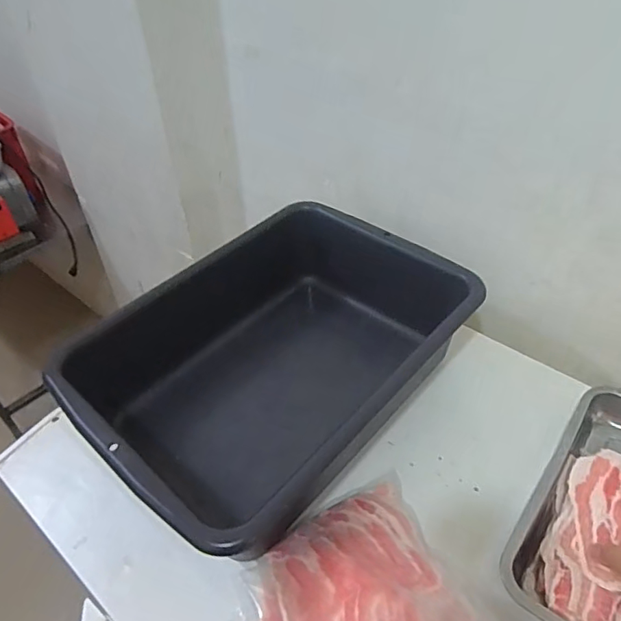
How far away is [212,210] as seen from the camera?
1238 mm

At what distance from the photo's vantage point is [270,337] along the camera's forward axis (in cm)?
84.5

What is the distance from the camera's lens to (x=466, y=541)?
0.609m

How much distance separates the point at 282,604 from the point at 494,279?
23.80 inches

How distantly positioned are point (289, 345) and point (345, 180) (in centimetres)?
35.5

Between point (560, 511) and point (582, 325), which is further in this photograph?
point (582, 325)

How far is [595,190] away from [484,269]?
211 millimetres

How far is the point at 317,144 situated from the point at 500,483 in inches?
26.76

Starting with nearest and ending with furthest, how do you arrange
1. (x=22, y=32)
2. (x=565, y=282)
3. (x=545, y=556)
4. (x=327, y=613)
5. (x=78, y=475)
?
(x=327, y=613), (x=545, y=556), (x=78, y=475), (x=565, y=282), (x=22, y=32)

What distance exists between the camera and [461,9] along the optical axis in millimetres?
761

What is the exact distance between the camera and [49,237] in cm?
157.0

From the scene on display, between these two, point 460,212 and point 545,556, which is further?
point 460,212

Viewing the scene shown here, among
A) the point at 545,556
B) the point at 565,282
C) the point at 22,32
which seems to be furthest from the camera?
the point at 22,32

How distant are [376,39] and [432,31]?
91mm

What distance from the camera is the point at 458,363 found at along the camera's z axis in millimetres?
808

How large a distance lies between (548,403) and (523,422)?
2.06 inches

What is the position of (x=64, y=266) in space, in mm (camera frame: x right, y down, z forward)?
(-807, -145, 1671)

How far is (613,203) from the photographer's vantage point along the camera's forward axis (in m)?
0.709

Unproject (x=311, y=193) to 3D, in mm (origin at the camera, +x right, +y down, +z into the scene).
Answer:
(2, -240, 1045)

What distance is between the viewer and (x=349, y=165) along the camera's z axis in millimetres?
963

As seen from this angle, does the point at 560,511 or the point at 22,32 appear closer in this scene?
the point at 560,511

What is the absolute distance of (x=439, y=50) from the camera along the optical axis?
792mm

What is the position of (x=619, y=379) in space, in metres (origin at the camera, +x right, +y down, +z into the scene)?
(0.492, 0.110, 0.810)
